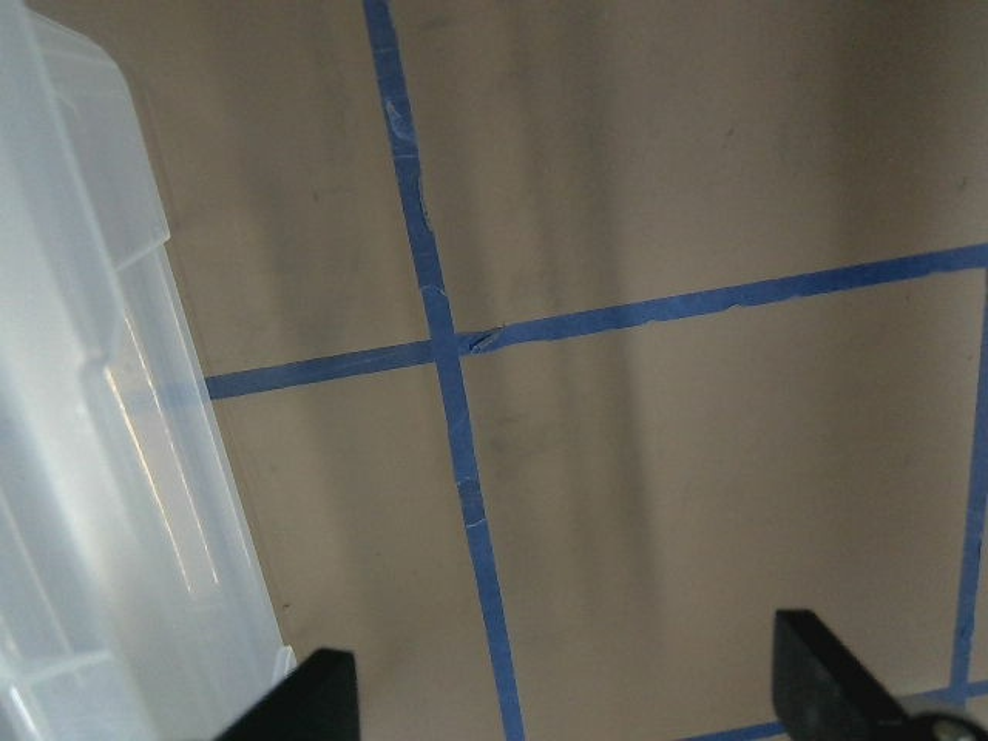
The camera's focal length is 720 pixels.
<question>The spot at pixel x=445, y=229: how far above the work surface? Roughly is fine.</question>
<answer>0.00 m</answer>
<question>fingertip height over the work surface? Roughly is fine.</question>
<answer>0.15 m</answer>
